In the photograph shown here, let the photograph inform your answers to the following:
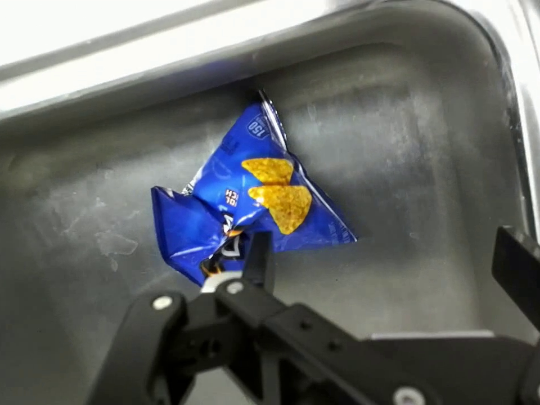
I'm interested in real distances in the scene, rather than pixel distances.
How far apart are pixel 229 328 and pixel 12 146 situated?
0.283m

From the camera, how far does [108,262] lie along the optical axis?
1.255 ft

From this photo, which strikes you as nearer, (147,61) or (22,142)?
(147,61)

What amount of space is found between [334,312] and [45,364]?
242 mm

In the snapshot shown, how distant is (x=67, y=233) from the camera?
1.232 ft

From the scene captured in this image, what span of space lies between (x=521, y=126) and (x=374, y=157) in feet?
0.457

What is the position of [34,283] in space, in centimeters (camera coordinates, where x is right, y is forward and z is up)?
(-19.4, 36.1, -6.7)

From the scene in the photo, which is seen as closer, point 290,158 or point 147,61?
point 147,61

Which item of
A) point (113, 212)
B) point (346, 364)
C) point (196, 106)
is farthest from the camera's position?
point (113, 212)

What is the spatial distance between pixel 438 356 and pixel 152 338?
0.063m

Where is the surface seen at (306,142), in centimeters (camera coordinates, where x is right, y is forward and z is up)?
(3.0, 33.1, 4.9)

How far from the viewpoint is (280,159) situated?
0.964 ft

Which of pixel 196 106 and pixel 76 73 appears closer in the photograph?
pixel 76 73

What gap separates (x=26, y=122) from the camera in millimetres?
246

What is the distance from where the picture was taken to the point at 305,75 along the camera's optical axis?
311 millimetres

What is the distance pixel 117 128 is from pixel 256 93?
0.385 feet

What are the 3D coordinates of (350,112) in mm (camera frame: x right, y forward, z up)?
(64, 319, 71)

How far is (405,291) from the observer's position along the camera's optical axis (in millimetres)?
356

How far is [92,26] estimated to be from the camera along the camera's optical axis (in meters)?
0.201

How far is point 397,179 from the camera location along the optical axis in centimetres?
32.9

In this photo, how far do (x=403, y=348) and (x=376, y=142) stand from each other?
0.835 feet

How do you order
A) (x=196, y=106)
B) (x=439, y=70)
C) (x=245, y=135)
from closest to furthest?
(x=439, y=70) < (x=245, y=135) < (x=196, y=106)

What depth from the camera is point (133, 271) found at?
0.383 meters
